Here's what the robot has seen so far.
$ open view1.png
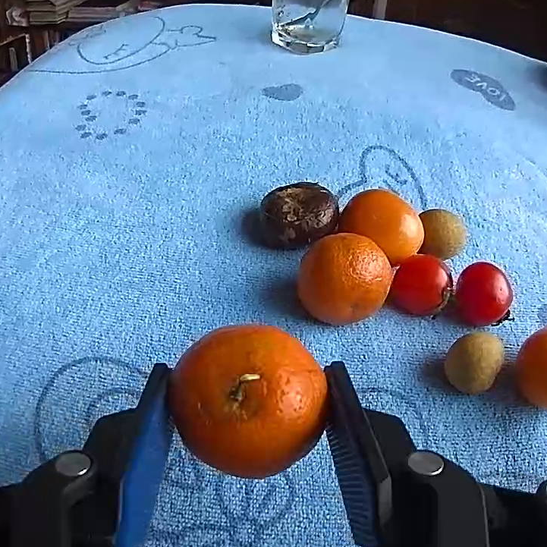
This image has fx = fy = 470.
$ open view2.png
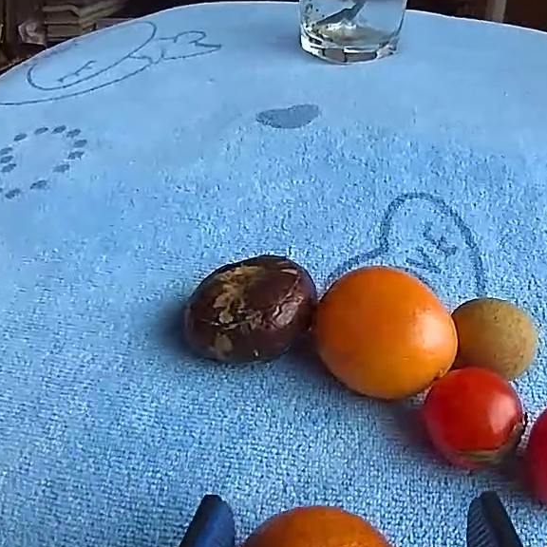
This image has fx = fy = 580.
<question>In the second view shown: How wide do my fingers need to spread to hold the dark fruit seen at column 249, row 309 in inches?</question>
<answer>~1.5 inches</answer>
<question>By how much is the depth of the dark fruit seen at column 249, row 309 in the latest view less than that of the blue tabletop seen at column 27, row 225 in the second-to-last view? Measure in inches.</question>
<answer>2.4 inches</answer>
